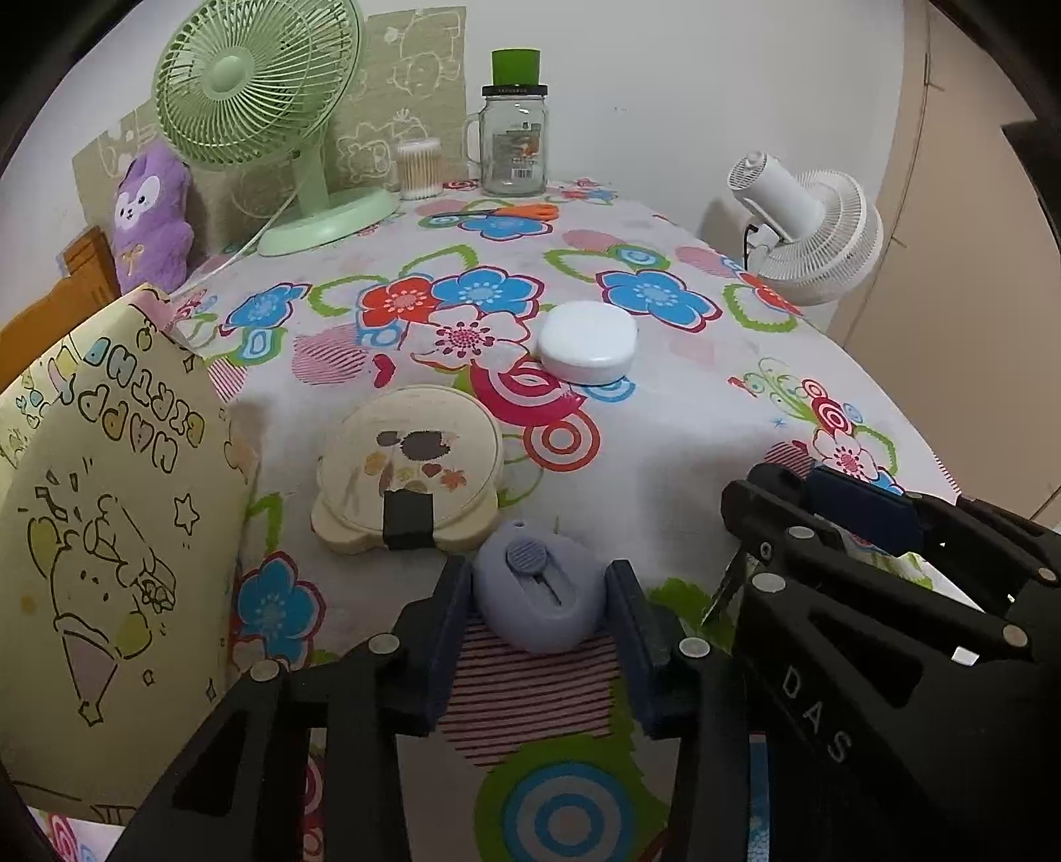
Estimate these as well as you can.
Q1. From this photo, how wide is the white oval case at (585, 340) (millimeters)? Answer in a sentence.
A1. In reality, the white oval case at (585, 340) is 46 mm wide.

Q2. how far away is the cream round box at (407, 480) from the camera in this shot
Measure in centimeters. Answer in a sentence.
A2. The cream round box at (407, 480) is at a depth of 14 cm.

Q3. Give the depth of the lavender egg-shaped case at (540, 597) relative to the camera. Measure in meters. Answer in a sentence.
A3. The distance between the lens and the lavender egg-shaped case at (540, 597) is 0.11 m.

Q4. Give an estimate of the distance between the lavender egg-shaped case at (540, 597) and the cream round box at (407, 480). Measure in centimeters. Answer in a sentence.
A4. The distance from the lavender egg-shaped case at (540, 597) to the cream round box at (407, 480) is 6 cm.

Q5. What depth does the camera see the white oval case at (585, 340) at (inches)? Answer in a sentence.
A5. From the lens, the white oval case at (585, 340) is about 7 in away.

